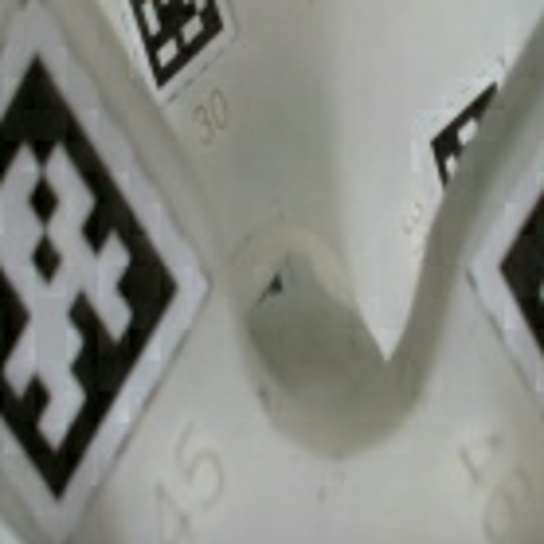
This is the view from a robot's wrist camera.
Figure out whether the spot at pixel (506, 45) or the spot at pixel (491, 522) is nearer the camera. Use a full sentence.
The spot at pixel (491, 522) and the spot at pixel (506, 45) differ in depth, and the closer of them is the spot at pixel (491, 522).
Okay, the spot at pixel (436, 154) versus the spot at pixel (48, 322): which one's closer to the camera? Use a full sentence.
In this photo, of the spot at pixel (436, 154) and the spot at pixel (48, 322), the one closer to the camera is the spot at pixel (48, 322).
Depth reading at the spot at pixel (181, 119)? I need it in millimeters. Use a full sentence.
The spot at pixel (181, 119) lies at roughly 137 mm from the camera.
